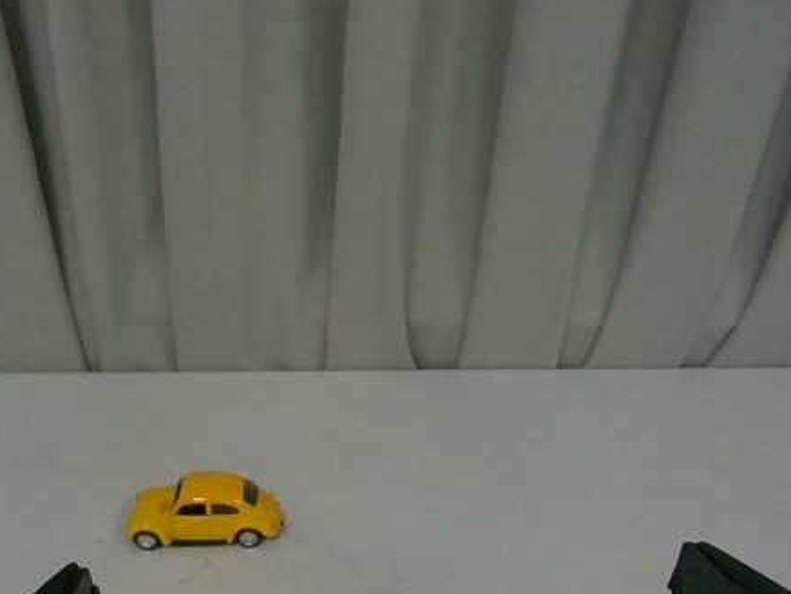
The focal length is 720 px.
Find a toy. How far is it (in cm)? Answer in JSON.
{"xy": [212, 506], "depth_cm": 45.0}
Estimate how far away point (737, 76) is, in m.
0.522
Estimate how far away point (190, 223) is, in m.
0.587
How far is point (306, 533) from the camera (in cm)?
50.3
